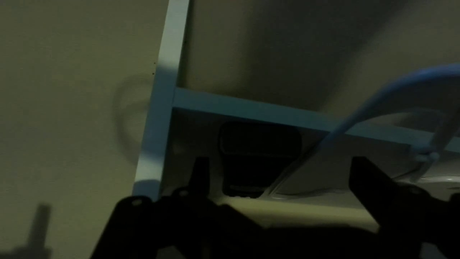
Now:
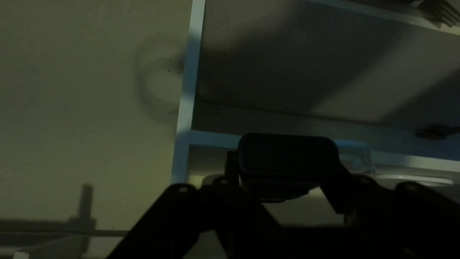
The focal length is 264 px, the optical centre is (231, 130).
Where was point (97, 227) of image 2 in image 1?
[52, 257]
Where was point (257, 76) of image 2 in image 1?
[256, 71]
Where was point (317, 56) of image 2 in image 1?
[331, 41]
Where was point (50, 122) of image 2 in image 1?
[5, 127]
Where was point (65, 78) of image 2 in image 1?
[30, 77]
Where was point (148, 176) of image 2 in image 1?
[124, 194]
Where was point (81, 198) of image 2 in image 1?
[35, 221]
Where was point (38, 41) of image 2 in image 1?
[1, 33]
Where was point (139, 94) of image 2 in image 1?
[118, 97]
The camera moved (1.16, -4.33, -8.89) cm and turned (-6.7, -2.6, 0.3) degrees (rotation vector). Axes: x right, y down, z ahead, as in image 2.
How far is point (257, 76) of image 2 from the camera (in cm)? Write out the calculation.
Same point in image 1: (256, 71)
Lens distortion: small
Corrected for the turn = (256, 71) rotated by (6.7, 2.6, -0.3) degrees = (269, 37)
Parallax in y = 37 − 76 = -39 px
Pixels from centre = 37 − 130 = -93 px
Depth = (focal length × move down − pixels from centre × move ahead) / parallax = (264 × (-4.33) − (-93) × (-8.89)) / (-39) = (-1143.12 − 826.77) / (-39) = -1969.89 / (-39) = 50.5 cm
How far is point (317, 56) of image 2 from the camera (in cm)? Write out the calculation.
Same point in image 1: (331, 41)
Lens distortion: small
Corrected for the turn = (331, 41) rotated by (6.7, 2.6, -0.3) degrees = (350, 2)
Parallax in y = 2 − 56 = -54 px
Pixels from centre = 2 − 130 = -128 px
Depth = (focal length × move down − pixels from centre × move ahead) / parallax = (264 × (-4.33) − (-128) × (-8.89)) / (-54) = (-1143.12 − 1137.92) / (-54) = -2281.04 / (-54) = 42.2 cm
